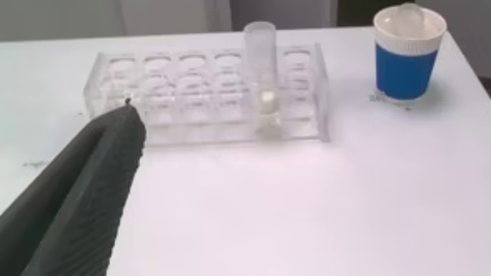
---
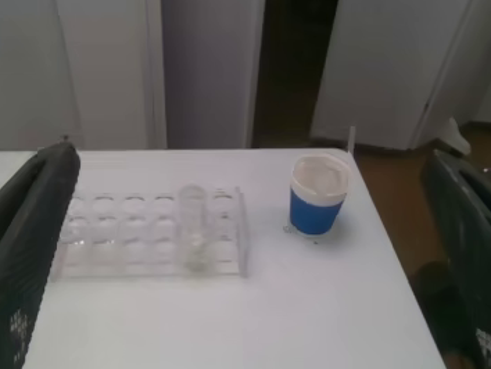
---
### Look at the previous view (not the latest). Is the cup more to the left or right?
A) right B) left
A

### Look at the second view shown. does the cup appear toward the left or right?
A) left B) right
B

